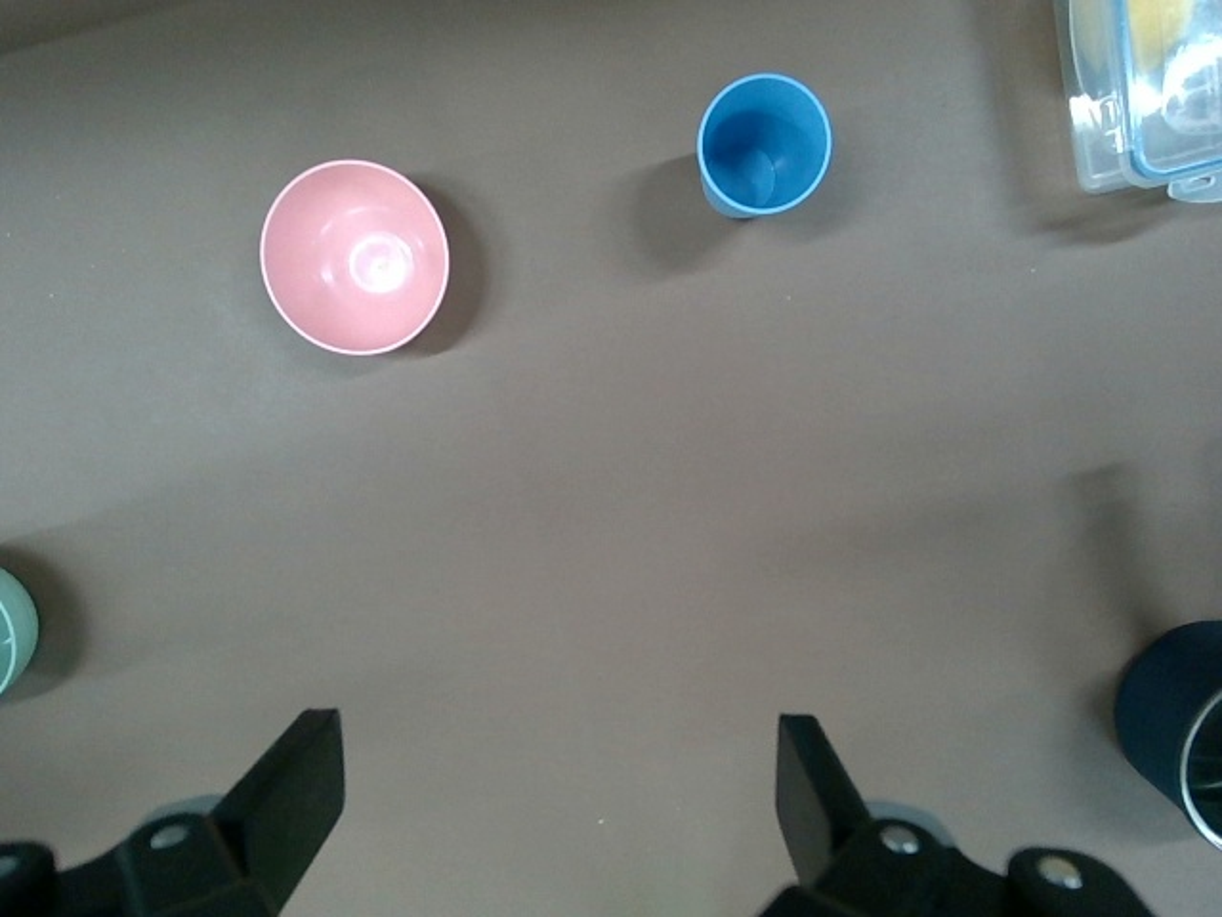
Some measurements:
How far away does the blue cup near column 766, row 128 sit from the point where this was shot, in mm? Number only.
522

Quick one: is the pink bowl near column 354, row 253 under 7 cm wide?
No.

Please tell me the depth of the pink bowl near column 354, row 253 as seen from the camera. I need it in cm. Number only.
56.1

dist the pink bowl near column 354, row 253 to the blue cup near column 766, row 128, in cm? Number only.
31.8

